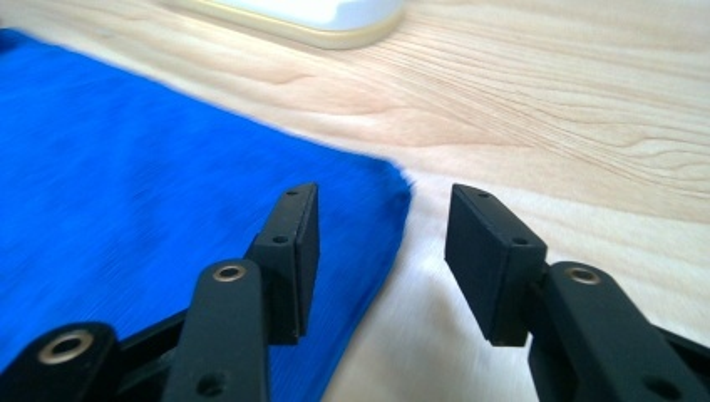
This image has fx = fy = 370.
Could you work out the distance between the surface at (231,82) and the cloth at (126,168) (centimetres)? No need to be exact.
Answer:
Around 6 centimetres.
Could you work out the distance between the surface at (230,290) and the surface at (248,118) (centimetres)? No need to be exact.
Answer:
Around 12 centimetres.
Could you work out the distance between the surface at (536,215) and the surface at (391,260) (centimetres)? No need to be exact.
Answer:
Around 5 centimetres.
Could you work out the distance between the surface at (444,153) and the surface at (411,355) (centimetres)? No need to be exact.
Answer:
Around 8 centimetres.
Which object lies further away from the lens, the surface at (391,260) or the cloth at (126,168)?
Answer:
The cloth at (126,168) is farther.
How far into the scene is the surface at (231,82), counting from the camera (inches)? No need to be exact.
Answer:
Somewhere near 7 inches.
